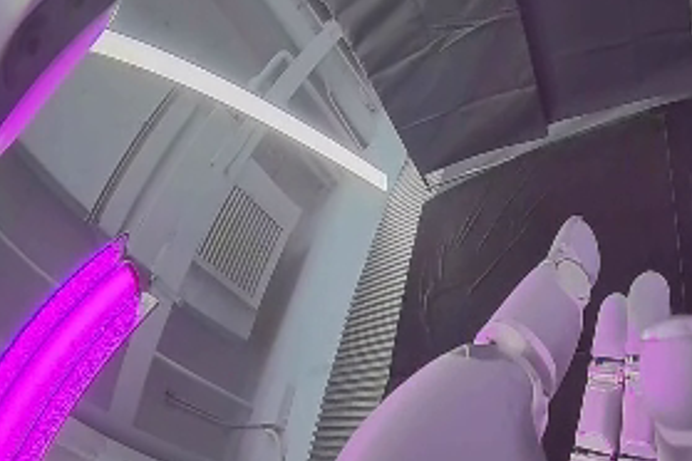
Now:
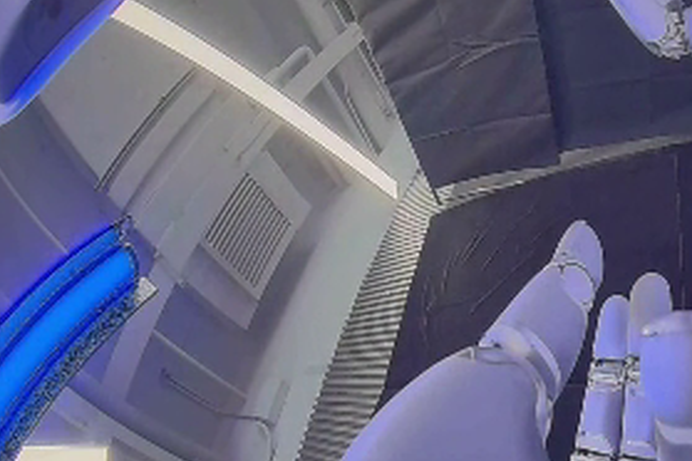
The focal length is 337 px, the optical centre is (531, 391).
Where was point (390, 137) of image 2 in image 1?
[376, 130]
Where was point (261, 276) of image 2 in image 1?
[258, 285]
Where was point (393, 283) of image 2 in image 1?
[389, 275]
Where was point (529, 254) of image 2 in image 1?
[523, 228]
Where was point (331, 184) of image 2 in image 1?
[319, 185]
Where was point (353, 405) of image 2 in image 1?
[359, 399]
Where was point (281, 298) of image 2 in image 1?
[279, 304]
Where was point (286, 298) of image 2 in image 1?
[284, 303]
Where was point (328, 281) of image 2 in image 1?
[325, 280]
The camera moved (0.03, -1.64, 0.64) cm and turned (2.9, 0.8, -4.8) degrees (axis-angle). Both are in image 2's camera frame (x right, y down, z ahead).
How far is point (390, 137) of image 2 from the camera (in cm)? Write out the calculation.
Match in image 1: (376, 130)
Lens distortion: too large to triangulate
Depth by eye ~ 219.6 cm
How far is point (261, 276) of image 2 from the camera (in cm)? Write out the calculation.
Match in image 1: (258, 285)
Lens distortion: too large to triangulate
Depth by eye ~ 173.4 cm
